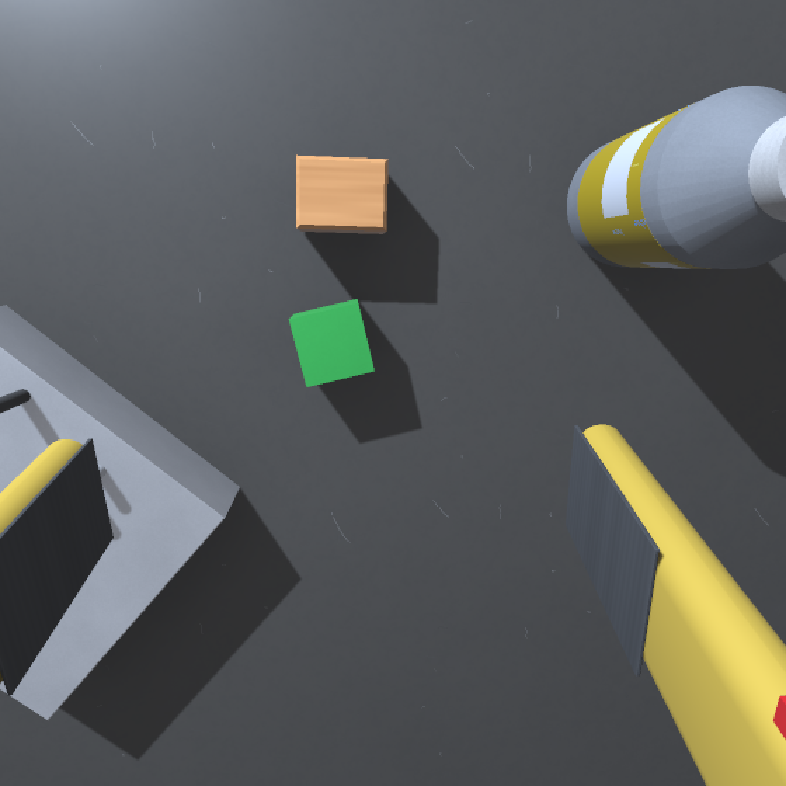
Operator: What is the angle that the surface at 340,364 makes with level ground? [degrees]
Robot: approximately 0 degrees
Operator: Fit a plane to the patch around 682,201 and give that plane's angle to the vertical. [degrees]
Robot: approximately 31 degrees
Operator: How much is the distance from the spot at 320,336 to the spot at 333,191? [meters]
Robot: approximately 0.059 metres
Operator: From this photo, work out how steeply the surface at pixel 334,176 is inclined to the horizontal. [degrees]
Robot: approximately 0 degrees
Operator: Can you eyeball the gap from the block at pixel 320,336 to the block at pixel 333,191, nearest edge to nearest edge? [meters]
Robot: approximately 0.029 metres
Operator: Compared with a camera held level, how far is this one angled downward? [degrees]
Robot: approximately 78 degrees
